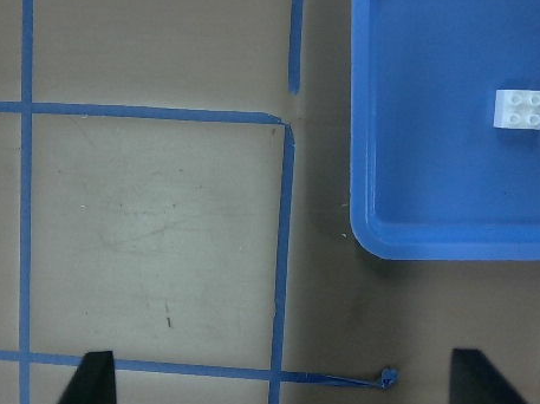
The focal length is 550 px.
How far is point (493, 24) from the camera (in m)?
0.466
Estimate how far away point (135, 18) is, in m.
0.487
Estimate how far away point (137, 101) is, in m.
0.495
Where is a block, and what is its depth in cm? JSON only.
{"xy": [519, 109], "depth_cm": 45.4}
